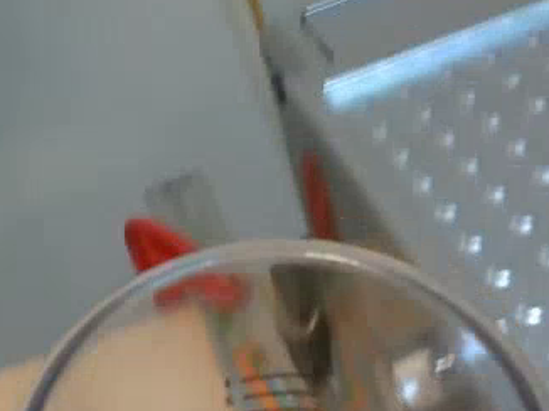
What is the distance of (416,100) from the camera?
39.2 centimetres

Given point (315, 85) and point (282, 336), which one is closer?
point (282, 336)

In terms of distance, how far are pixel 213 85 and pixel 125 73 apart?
0.356 ft

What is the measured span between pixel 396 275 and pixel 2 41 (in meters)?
1.109

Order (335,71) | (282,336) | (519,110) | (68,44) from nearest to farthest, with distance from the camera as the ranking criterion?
1. (282,336)
2. (519,110)
3. (335,71)
4. (68,44)

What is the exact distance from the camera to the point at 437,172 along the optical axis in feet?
1.168

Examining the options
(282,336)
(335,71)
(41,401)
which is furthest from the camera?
(335,71)

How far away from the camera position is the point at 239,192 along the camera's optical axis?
1361mm

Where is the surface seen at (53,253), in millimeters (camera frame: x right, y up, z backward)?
(-295, -64, -1352)

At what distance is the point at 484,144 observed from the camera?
364mm

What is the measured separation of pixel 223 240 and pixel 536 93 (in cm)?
40.8

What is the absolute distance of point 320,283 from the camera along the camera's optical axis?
12.2cm

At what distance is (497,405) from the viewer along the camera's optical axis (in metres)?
0.112

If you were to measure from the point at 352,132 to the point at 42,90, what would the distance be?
35.07 inches

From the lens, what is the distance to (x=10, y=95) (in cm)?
120.4

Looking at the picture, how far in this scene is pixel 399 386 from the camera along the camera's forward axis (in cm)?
12.5

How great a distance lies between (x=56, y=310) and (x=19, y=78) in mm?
365

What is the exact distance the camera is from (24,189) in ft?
4.206

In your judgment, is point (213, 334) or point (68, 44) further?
point (68, 44)

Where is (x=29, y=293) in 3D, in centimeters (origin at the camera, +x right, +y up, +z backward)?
(-33.5, -12.0, -138.3)

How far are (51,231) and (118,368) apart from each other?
4.076 feet

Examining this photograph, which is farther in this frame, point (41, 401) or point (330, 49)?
point (330, 49)

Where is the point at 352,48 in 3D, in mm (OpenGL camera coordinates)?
(32, 63, -422)
